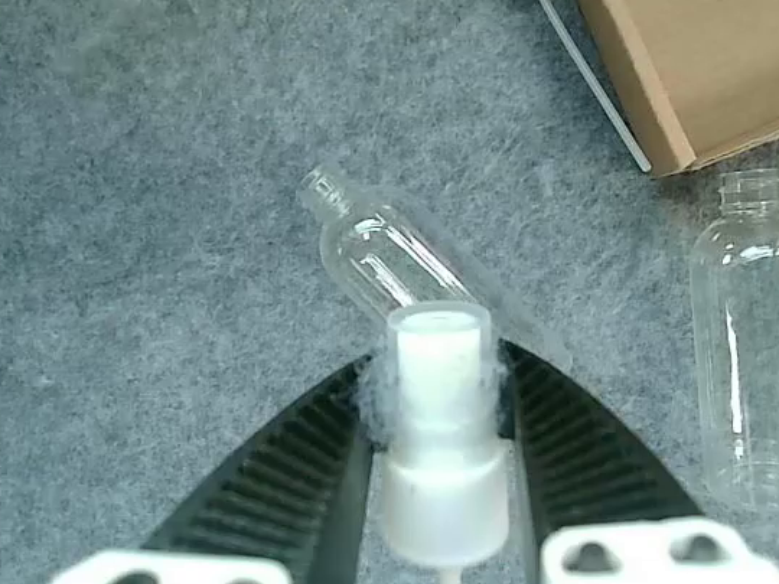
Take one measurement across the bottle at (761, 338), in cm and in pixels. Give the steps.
Physical size ~ 12.7 cm
Endpoints: (750, 170), (774, 508)
Size in pixels = sqrt((774 - 750)**2 + (508 - 170)**2) = 339 px
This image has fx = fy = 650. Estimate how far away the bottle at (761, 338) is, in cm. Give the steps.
Depth = focal length * physical size / size in pixels = 650 * 12.7 / 339 = 24.4 cm
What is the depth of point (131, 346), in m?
0.272
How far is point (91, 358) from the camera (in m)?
0.274
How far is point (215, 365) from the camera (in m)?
0.268
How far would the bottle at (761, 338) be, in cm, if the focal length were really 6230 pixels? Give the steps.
Depth = focal length * physical size / size in pixels = 6230 * 12.7 / 339 = 233.4 cm
